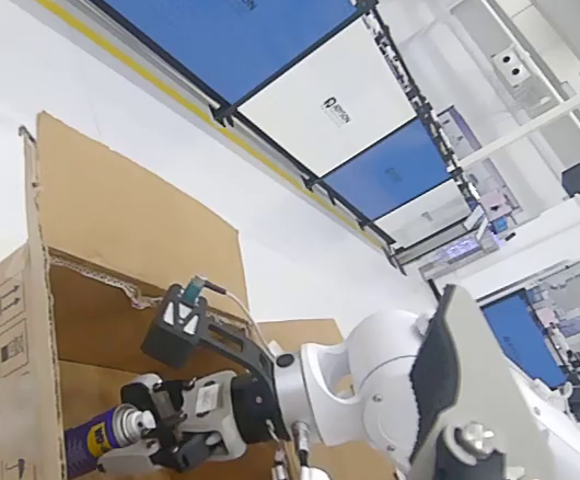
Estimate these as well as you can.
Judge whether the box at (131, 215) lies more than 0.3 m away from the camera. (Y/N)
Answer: Y
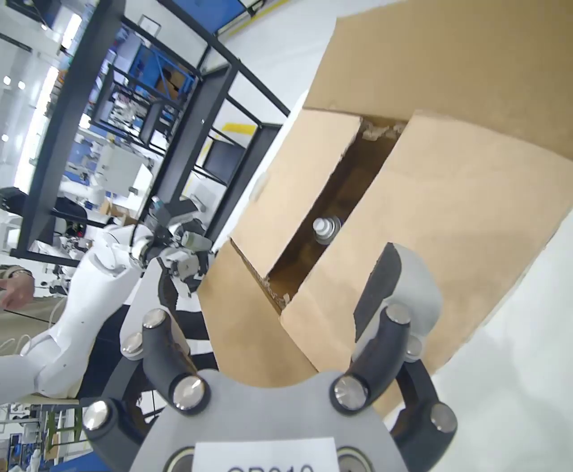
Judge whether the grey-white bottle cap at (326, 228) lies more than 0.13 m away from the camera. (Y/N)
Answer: Y
